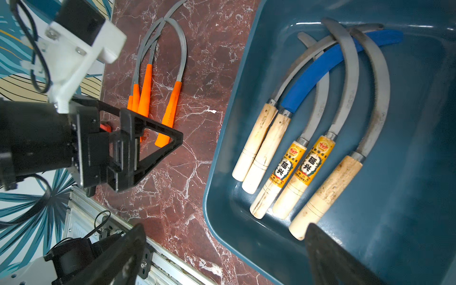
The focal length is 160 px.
Between the shallow dark teal plastic tray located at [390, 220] and the orange-handled sickle located at [170, 116], the closer to the fingers is the shallow dark teal plastic tray.
To line the gripper up with the blue blade located at [387, 37], it needs to move 21 cm to the right.
Counting only the direction the gripper points, the blue blade located at [387, 37] is ahead of the jaw tips by 18 cm.
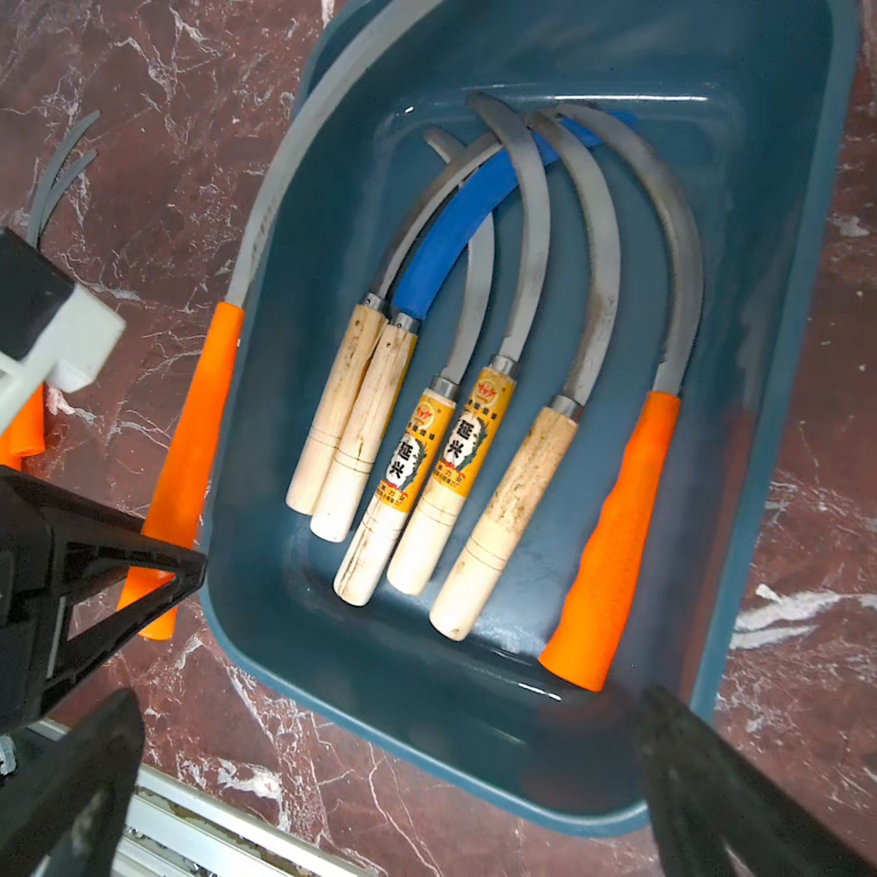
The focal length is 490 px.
Between the orange handle located at [579, 652] and the shallow dark teal plastic tray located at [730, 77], the closer to the fingers is the orange handle.
